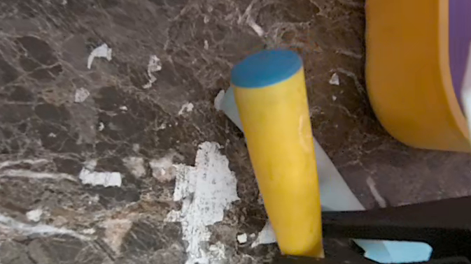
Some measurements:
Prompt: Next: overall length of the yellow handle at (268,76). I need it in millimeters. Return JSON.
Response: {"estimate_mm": 78}

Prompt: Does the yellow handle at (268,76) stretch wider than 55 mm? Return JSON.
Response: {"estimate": false}

